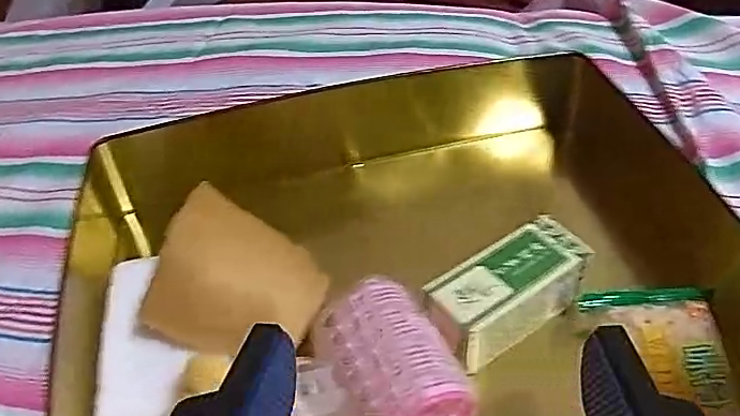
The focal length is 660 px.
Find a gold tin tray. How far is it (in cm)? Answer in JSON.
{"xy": [345, 119], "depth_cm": 34.7}
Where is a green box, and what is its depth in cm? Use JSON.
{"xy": [506, 288], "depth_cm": 25.6}
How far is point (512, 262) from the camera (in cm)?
26.8
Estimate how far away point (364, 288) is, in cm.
25.3
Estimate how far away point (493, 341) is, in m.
0.255
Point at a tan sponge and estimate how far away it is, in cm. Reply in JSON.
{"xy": [226, 280], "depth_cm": 23.3}
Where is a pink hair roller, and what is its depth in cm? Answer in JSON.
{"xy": [391, 367], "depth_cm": 22.4}
